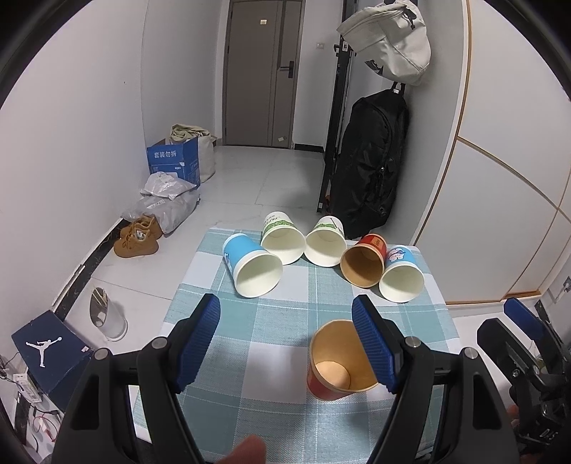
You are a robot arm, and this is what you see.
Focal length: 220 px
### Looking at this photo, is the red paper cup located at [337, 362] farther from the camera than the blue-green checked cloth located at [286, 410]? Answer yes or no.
yes

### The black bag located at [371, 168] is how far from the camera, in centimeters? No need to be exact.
51cm

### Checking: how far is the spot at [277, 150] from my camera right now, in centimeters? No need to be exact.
227cm

